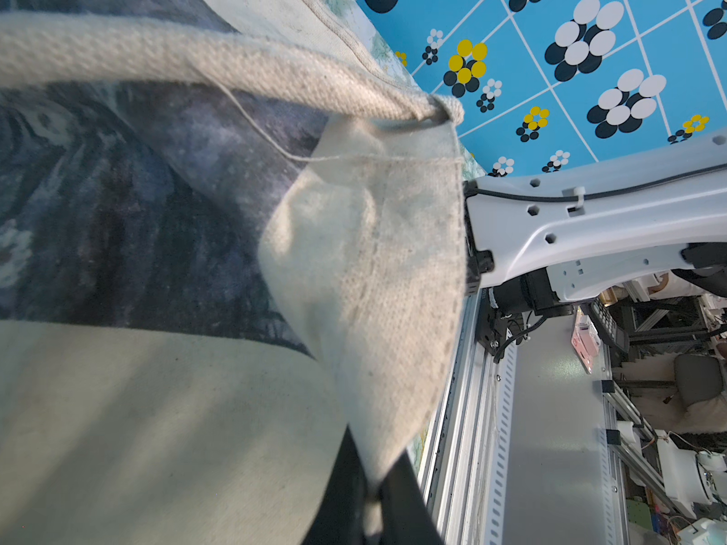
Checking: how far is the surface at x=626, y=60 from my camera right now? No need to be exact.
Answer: approx. 487 millimeters
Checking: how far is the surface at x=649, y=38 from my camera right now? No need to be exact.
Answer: approx. 458 millimeters
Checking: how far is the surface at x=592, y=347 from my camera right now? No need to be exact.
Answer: approx. 783 millimeters
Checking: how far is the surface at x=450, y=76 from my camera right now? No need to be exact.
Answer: approx. 597 millimeters
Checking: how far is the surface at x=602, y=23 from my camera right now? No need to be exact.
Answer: approx. 466 millimeters
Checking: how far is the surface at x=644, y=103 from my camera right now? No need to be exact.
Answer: approx. 520 millimeters
